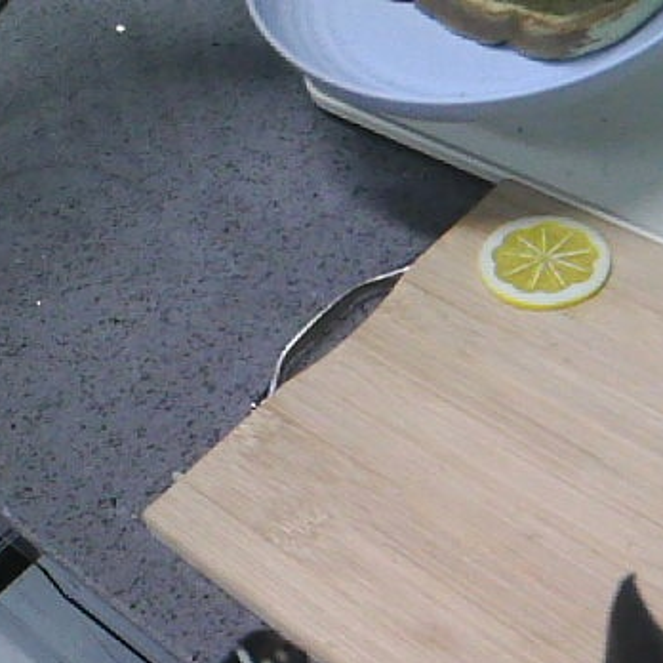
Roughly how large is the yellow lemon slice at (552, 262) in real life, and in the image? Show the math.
Real size ≈ 5.8 cm
Edges: (479, 262), (610, 262)
Size in pixels = 610 - 479 = 131 px
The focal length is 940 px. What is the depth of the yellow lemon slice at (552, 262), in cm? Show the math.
Depth = focal length · real size / size in pixels = 940 · 5.8 / 131 = 41.6 cm
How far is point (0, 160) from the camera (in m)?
0.516
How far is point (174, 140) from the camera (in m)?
0.519
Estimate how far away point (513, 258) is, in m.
0.419
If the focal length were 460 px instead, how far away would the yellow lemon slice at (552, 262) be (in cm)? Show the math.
Depth = focal length · real size / size in pixels = 460 · 5.8 / 131 = 20.4 cm
